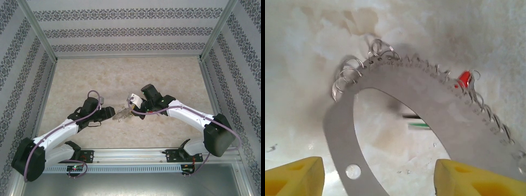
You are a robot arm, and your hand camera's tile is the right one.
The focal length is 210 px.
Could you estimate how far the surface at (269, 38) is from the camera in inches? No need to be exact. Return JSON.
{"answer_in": 5}
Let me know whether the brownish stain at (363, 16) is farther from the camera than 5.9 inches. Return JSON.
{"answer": true}
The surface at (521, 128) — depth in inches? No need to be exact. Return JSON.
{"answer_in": 22}
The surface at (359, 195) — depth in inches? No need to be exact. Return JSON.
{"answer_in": 7}
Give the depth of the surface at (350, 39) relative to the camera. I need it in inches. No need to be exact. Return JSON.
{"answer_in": 7}
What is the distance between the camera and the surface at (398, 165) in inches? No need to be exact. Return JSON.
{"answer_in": 9}
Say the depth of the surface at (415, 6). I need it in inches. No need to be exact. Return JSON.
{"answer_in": 9}
